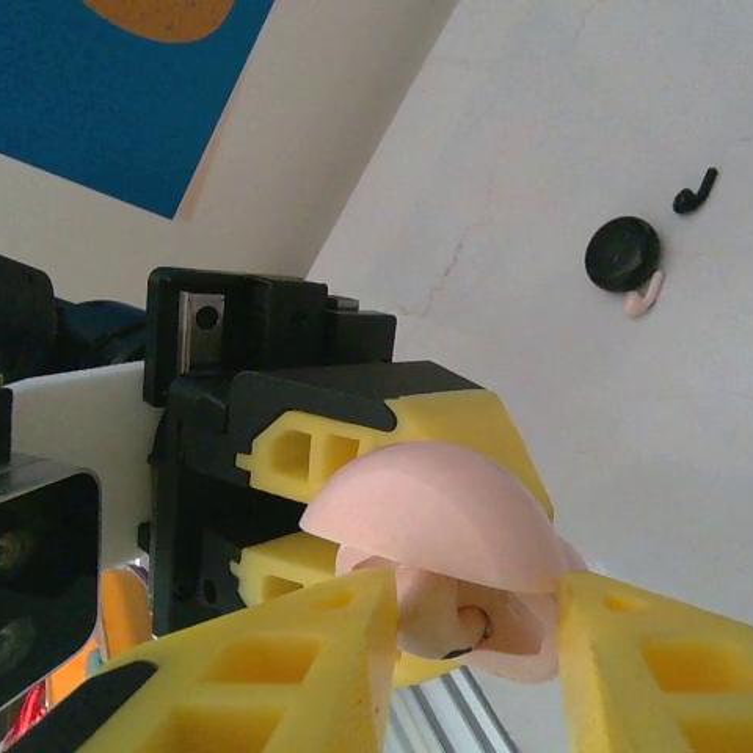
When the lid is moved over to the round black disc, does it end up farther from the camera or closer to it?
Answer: farther
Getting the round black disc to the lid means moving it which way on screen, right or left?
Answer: left
